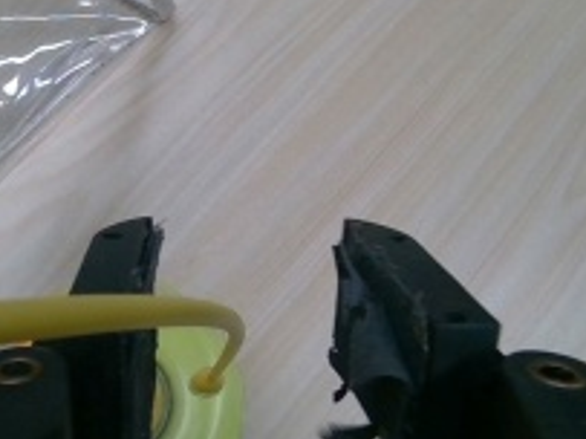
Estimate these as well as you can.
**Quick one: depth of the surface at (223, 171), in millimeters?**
~301 mm

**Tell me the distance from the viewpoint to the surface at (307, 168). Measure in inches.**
~12.2 in

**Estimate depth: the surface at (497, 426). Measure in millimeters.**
~76 mm

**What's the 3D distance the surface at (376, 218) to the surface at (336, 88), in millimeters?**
~74 mm

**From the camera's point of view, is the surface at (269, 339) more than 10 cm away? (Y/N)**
Y

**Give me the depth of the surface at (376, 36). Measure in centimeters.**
~35.5 cm

